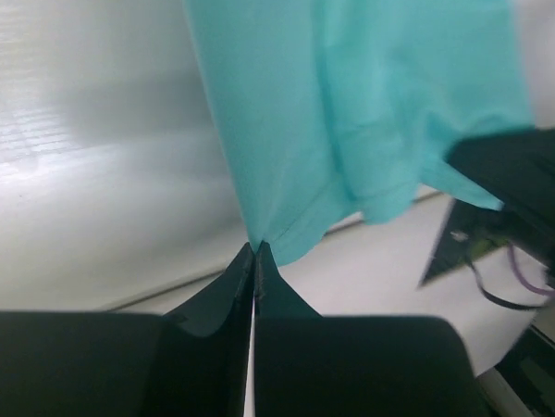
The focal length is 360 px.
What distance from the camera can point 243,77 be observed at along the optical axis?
0.564ft

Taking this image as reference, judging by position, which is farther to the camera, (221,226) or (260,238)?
(221,226)

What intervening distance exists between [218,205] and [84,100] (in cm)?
9.1

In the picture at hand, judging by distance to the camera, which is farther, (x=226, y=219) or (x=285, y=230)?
(x=226, y=219)

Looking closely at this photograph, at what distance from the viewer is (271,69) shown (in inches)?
6.91

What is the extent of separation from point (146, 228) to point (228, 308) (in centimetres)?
13.5

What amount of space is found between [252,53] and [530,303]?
0.687 m

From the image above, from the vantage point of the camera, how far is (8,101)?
138 millimetres

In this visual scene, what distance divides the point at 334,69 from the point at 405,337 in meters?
0.177

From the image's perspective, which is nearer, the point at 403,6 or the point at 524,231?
the point at 403,6

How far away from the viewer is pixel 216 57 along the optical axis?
0.537 feet

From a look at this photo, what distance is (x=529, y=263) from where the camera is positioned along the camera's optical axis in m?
0.514

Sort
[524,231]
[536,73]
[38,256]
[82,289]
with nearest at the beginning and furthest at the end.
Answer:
[38,256] < [82,289] < [536,73] < [524,231]

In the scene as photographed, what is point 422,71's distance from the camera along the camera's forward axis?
7.61 inches

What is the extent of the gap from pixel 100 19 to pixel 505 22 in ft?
0.681

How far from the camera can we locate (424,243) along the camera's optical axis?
0.350 metres

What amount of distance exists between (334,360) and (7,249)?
0.193 metres

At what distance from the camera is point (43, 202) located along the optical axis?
166 millimetres

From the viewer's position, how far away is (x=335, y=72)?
0.188 metres

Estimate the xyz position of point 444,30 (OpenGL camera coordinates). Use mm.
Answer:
(90, 96, -196)

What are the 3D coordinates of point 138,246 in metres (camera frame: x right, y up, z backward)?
(-0.079, -0.022, -0.204)

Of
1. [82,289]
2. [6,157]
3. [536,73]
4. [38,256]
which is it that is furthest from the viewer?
[536,73]

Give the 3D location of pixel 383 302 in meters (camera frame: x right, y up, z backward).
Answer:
(0.109, -0.097, -0.378)
